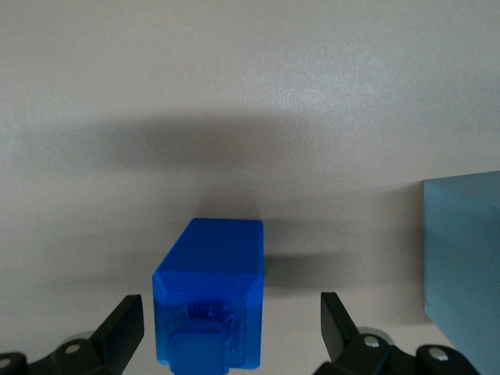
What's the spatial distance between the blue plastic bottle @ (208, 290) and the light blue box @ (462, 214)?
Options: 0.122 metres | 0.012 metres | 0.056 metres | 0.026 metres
0.122 metres
